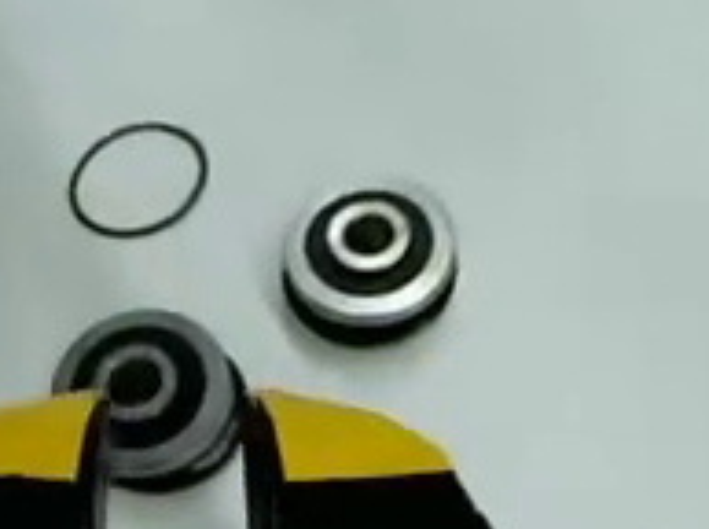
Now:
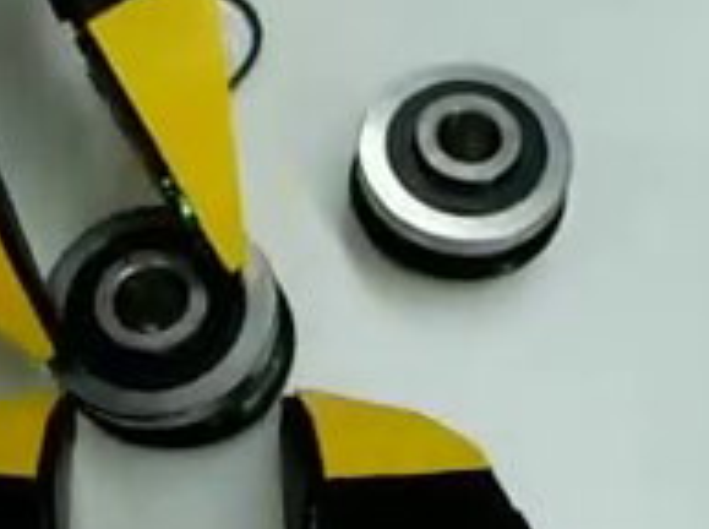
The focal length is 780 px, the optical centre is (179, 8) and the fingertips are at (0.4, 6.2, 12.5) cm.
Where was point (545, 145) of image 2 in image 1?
[431, 235]
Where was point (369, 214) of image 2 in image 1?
[297, 302]
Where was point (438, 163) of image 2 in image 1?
[347, 259]
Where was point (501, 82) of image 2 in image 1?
[394, 188]
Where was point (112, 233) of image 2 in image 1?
[103, 333]
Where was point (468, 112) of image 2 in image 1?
[368, 215]
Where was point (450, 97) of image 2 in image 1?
[353, 205]
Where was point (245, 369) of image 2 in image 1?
[209, 430]
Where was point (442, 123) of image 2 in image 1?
[348, 227]
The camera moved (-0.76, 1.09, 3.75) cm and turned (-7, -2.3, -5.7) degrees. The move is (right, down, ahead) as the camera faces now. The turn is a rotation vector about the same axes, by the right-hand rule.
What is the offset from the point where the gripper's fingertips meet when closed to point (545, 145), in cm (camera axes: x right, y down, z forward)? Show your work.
Same point in image 1: (431, 235)
Lens distortion: too large to triangulate
Estimated depth ~ 13.4 cm
Right of the camera ~ 6.9 cm
Down from the camera ~ 2.6 cm
Offset = (right, down, depth) - fingertips = (6.9, 2.6, 13.4) - (0.4, 6.2, 12.5) = (6.5, -3.6, 0.9) cm
Would the fingertips close on that exact spot? no
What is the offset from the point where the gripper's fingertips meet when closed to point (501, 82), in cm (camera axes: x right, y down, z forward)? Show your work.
Same point in image 1: (394, 188)
Lens distortion: too large to triangulate
Estimated depth ~ 14.6 cm
Right of the camera ~ 6.4 cm
Down from the camera ~ 1.5 cm
Offset = (right, down, depth) - fingertips = (6.4, 1.5, 14.6) - (0.4, 6.2, 12.5) = (6.0, -4.7, 2.1) cm
Would the fingertips close on that exact spot? no
